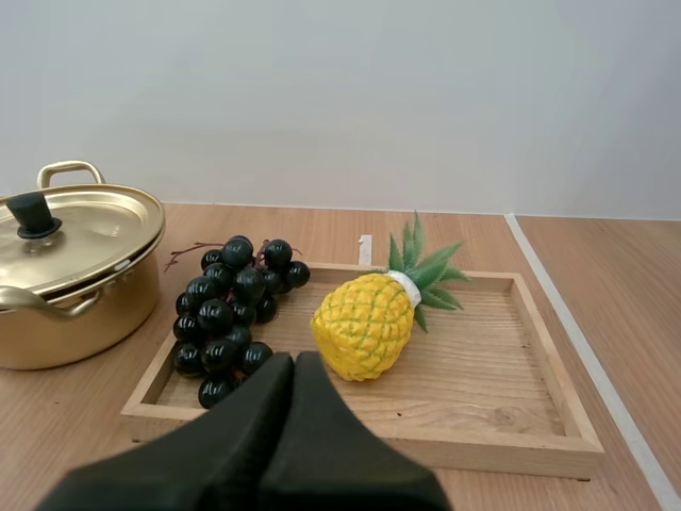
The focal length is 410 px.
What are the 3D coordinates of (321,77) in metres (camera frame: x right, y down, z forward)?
(-0.023, -0.181, 0.409)

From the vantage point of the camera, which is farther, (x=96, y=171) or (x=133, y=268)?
(x=96, y=171)

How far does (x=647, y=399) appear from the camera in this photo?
0.265 meters

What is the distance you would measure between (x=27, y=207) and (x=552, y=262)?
436mm

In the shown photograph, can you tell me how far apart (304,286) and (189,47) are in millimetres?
265

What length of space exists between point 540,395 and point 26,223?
36.2cm

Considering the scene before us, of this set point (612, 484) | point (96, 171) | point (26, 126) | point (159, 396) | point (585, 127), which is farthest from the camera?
point (26, 126)

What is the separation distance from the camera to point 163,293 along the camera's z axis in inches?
14.11

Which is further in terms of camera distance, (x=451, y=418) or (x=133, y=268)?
(x=133, y=268)

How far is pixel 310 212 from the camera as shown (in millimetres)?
484

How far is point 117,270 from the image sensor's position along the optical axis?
0.266 meters

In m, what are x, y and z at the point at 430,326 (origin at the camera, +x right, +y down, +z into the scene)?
(0.064, 0.051, 0.311)

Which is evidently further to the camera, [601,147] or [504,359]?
[601,147]

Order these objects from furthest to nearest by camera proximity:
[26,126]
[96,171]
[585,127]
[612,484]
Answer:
[26,126] > [585,127] > [96,171] > [612,484]

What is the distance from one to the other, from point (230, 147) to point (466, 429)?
0.371m

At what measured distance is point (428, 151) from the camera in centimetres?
44.4

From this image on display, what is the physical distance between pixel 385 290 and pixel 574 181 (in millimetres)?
316

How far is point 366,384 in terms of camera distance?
265 millimetres

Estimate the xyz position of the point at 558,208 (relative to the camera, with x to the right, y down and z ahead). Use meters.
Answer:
(0.244, -0.058, 0.470)

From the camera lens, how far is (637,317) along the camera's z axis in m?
0.331

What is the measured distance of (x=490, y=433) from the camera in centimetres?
22.0

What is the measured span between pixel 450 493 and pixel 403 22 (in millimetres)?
377

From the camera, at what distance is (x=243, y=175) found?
47.6 centimetres
